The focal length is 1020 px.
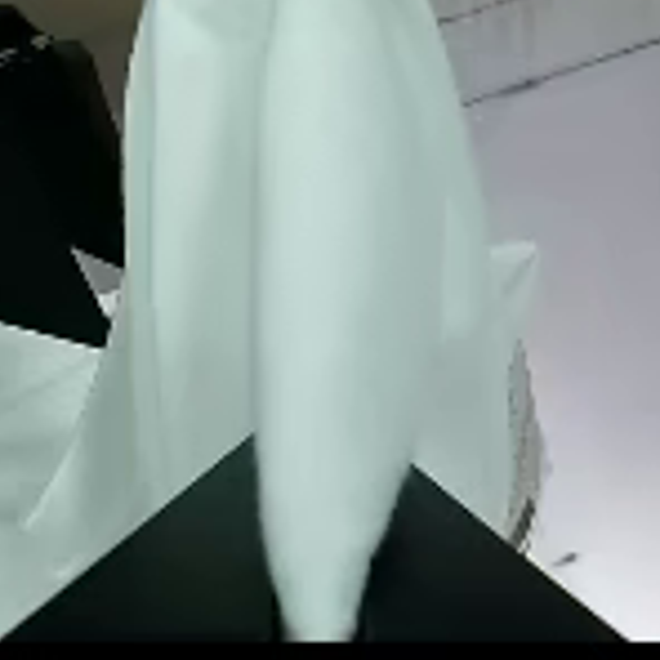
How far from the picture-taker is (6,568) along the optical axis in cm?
47.1

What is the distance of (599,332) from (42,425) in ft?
0.927

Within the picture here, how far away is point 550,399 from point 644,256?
0.096 metres

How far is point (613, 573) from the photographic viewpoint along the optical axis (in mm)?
405

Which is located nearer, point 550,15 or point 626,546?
point 626,546

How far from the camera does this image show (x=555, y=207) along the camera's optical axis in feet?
1.766

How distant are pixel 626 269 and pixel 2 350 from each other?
0.336 meters

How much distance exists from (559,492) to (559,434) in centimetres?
2.9

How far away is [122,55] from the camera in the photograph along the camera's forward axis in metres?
0.726

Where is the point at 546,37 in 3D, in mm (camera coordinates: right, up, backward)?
(133, 180, -632)

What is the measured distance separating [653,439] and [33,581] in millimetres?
282

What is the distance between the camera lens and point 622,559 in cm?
40.8

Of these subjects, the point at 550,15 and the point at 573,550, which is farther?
the point at 550,15

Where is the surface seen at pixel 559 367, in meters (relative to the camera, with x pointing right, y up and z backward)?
(0.106, -0.017, -0.473)

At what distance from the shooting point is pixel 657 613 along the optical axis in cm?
39.1

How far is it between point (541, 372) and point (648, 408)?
0.165 feet

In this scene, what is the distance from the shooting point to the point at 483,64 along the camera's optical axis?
0.628 meters

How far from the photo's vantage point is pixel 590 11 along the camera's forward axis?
639 mm

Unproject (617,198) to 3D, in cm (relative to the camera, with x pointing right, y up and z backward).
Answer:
(14.9, 6.8, -53.2)

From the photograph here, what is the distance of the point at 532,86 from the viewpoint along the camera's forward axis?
60.4 centimetres
